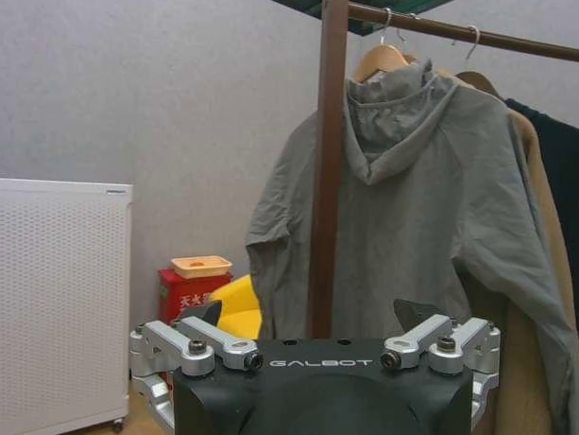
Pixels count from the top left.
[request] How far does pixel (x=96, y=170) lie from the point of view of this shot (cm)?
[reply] 184.8cm
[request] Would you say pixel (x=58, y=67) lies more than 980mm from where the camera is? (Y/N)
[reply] Y
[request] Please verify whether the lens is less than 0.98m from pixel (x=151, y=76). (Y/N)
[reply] N
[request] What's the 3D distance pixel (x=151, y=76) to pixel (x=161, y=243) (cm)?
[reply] 89.2cm
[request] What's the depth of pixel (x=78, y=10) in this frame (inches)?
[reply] 68.0in
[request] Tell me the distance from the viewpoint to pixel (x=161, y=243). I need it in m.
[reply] 2.073m
